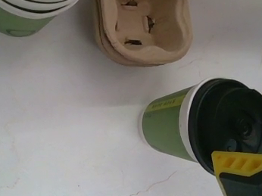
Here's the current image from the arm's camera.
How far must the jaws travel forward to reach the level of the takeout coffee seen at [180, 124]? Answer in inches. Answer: Looks like 6.1 in.
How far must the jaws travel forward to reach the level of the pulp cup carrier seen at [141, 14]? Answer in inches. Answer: Looks like 11.1 in.
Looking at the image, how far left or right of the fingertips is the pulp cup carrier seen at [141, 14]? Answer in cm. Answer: 2.2 cm to the right, approximately.
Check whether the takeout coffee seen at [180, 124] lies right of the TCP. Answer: Yes
